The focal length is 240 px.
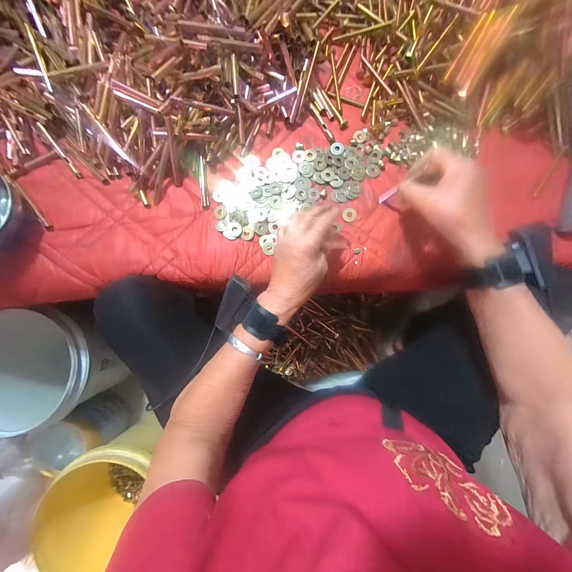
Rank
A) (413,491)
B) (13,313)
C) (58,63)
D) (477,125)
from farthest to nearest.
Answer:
(13,313) → (477,125) → (58,63) → (413,491)

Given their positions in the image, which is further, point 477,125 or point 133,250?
point 477,125

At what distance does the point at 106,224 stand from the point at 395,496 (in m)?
0.489

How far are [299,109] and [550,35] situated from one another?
373 millimetres

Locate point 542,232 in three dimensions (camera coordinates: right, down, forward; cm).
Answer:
(27.8, -5.8, 26.1)

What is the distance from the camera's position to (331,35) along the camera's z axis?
0.415 m

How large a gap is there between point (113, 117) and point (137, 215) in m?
0.140

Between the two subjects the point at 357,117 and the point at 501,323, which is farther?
the point at 357,117

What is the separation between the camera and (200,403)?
11.10 inches

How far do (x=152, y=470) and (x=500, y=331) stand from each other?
406 mm

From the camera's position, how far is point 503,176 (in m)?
0.414

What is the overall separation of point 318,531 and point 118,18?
0.692 meters

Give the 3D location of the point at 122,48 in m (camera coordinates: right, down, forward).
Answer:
(-0.237, -0.343, 0.348)

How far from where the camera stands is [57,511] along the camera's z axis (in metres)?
0.542

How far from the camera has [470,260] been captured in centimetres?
26.9

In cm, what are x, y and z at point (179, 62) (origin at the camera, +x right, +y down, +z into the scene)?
(-15.1, -31.7, 34.2)

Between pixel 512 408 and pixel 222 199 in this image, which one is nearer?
pixel 512 408

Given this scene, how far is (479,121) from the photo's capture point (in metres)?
0.411

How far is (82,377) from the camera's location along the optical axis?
533 mm

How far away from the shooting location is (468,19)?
1.227ft

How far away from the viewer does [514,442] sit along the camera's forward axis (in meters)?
0.265

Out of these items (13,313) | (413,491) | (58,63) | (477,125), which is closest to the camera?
(413,491)

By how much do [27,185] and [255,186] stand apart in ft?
1.117
